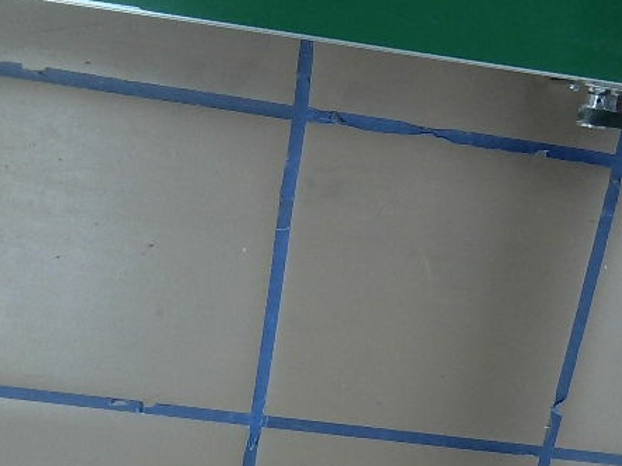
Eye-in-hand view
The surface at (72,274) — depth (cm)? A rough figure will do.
The depth is 49 centimeters.
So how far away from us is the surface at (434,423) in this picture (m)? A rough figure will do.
Its depth is about 0.51 meters.
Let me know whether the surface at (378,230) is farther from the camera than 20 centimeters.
yes
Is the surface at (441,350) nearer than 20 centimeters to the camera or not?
no
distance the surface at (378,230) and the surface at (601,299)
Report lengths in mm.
The distance is about 183 millimeters.
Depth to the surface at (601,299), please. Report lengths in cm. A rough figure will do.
Estimated at 49 centimeters.
